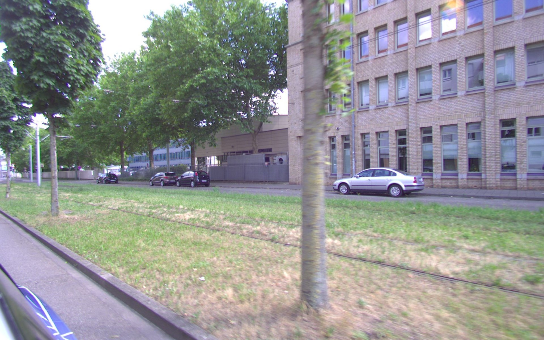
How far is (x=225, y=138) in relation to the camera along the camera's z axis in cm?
3372

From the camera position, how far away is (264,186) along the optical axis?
24.6m

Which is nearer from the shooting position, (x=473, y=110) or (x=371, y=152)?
(x=473, y=110)

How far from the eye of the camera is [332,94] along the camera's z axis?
2.25 meters

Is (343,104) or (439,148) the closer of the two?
(343,104)

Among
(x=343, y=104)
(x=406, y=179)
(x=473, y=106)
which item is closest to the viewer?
(x=343, y=104)

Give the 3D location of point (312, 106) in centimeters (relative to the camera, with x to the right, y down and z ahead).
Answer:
(36, -49, 230)

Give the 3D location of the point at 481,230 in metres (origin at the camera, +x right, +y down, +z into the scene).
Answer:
(4.42, 1.24, 5.83)

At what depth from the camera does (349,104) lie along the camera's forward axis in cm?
210

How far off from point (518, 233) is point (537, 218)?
2.52 meters

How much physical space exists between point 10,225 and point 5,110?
9.43 metres

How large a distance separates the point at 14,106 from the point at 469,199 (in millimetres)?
23404

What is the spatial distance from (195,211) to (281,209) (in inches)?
121

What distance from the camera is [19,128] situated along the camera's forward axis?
16.1 metres

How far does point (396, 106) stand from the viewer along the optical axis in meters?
17.9

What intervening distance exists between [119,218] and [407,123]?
16.4 meters

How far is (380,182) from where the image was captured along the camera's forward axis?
1413 cm

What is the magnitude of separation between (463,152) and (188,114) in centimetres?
1772

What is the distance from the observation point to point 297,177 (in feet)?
75.5

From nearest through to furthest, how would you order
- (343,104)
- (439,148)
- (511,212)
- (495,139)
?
(343,104) → (511,212) → (439,148) → (495,139)

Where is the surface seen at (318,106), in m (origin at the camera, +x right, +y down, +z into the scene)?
(0.41, -0.49, 2.29)

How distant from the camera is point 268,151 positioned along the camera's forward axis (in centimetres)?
2939

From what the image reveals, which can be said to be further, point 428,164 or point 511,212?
point 428,164
